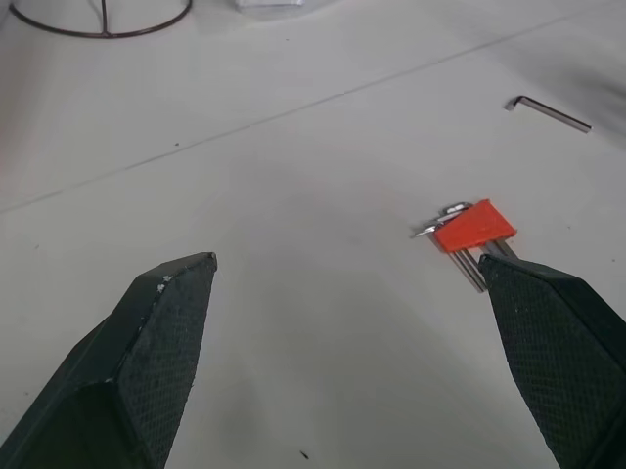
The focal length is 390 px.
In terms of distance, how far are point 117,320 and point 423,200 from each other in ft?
0.716

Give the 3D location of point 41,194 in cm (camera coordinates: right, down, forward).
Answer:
(-15.4, -2.4, 21.7)

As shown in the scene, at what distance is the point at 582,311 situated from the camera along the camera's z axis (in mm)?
66

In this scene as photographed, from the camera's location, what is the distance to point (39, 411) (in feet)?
0.175

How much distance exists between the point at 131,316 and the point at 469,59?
0.408m

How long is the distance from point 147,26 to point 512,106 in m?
0.330

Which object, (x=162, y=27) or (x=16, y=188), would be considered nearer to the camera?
(x=16, y=188)

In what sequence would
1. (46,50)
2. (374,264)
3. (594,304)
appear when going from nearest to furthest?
(594,304), (374,264), (46,50)

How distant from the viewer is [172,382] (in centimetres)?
7.1

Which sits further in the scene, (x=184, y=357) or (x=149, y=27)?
(x=149, y=27)

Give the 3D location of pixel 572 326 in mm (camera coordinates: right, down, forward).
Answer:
(45, 16, 66)

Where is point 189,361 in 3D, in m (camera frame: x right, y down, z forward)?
(-0.026, 0.026, 0.080)

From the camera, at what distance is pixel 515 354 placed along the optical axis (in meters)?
0.086

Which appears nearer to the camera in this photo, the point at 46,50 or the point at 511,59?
the point at 46,50

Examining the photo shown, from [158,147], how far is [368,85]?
0.179 metres

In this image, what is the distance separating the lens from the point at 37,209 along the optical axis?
210mm

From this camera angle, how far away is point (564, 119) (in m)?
0.328

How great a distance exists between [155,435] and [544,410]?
2.86 inches

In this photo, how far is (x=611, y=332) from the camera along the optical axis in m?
0.062

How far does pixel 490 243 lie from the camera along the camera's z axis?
236 mm

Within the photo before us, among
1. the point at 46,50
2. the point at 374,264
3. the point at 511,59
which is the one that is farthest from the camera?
the point at 511,59

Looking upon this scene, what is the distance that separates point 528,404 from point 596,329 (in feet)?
0.088

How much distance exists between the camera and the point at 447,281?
0.215 m
